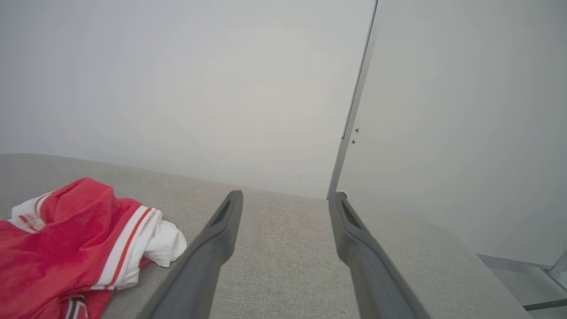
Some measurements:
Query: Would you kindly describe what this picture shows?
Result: A gripper's dark fingers reach over a grey surface with a crumpled red and white cloth item on the left and pale panels behind.
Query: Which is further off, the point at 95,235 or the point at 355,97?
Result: The point at 355,97
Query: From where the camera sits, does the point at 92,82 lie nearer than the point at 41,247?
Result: No
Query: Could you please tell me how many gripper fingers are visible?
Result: Two gripper fingers
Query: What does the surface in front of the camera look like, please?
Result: A grey, finely speckled flat surface
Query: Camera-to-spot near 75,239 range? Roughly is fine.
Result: 0.20 meters
